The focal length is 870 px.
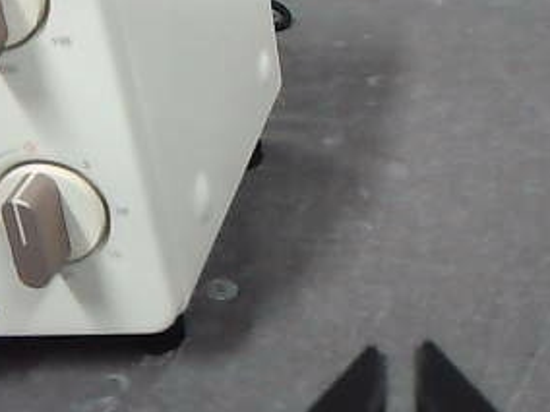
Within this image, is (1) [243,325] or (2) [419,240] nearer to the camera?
(1) [243,325]

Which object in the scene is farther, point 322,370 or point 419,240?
point 419,240

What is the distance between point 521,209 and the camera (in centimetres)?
39.6

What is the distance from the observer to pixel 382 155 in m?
0.458

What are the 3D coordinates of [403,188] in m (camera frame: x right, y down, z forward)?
(0.063, -0.008, 0.427)

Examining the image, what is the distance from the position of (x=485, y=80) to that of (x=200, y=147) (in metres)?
0.255

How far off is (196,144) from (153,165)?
0.144 feet

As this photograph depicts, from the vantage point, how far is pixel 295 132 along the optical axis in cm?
49.5

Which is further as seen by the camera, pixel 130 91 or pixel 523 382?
pixel 523 382

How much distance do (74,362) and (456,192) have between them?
7.39 inches

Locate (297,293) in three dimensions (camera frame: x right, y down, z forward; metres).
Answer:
(0.009, 0.036, 0.366)

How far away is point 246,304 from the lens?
364 mm

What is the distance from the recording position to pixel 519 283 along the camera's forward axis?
34.9 centimetres

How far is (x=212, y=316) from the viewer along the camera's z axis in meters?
0.361

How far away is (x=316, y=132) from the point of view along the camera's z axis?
49.2cm

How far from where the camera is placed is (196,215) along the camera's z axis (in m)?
0.327

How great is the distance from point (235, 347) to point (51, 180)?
0.333 feet

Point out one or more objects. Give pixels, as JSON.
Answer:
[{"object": "black cable", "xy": [279, 20]}]
